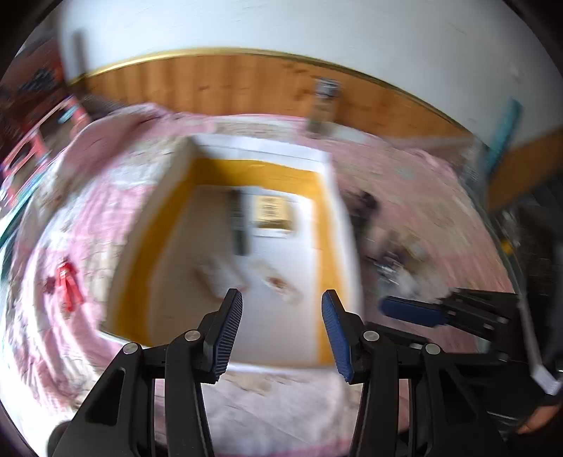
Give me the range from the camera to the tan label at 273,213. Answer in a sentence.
The tan label at 273,213 sits 33.0 cm from the camera.
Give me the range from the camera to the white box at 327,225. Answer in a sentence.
The white box at 327,225 sits 27.3 cm from the camera.
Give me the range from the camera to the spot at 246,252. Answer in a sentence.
The spot at 246,252 sits 30.9 cm from the camera.
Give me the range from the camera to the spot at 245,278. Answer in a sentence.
The spot at 245,278 sits 28.5 cm from the camera.
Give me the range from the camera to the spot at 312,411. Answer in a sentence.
The spot at 312,411 sits 19.1 cm from the camera.
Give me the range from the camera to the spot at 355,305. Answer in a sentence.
The spot at 355,305 sits 17.3 cm from the camera.
